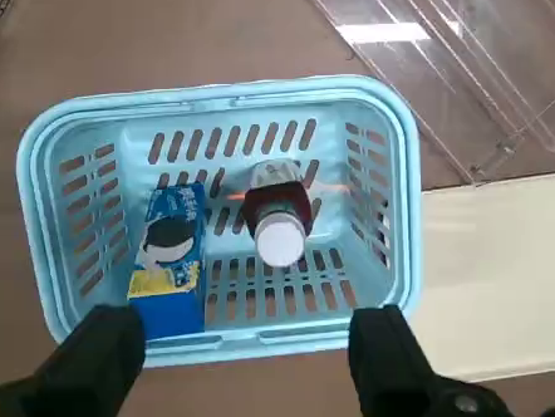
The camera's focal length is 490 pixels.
**Is the white cap located at [279, 234]'s width under 90 mm?
A. No
B. Yes**
B

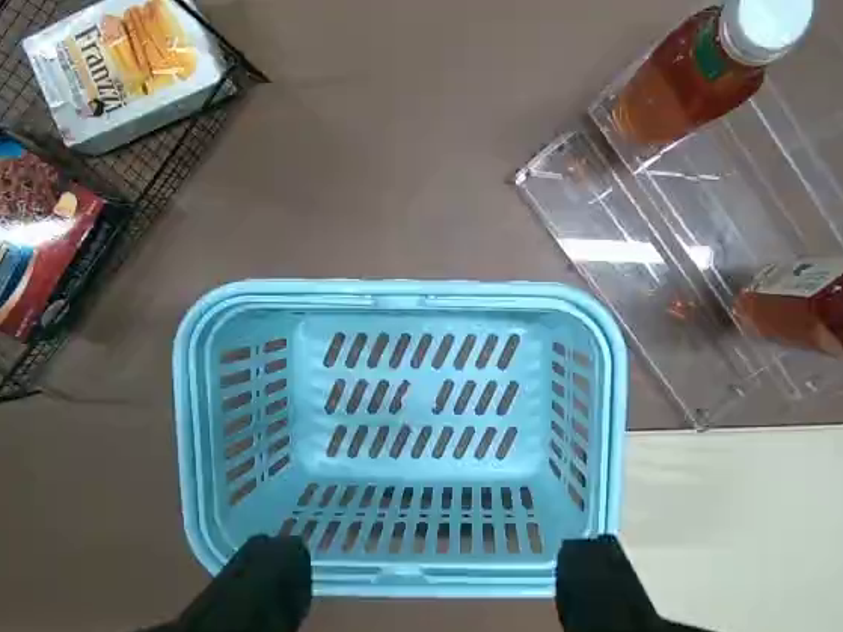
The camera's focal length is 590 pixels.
**Is the light blue basket's width under 100 mm?
A. Yes
B. No**
B

